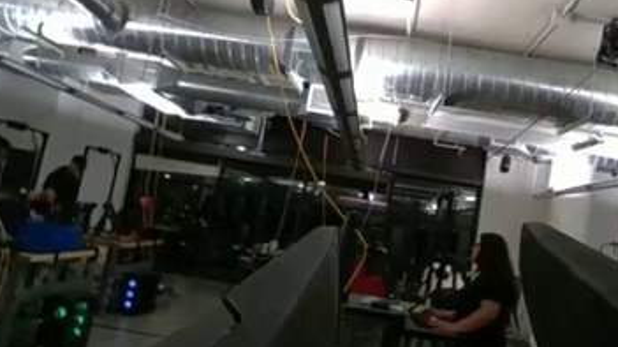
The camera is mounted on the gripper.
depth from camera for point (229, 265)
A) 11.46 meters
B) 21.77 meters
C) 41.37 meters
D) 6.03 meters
D)

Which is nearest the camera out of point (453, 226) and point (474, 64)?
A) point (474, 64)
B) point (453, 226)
A)

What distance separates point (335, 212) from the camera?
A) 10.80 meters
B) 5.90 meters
B)

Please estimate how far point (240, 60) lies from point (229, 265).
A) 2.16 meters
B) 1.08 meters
A)

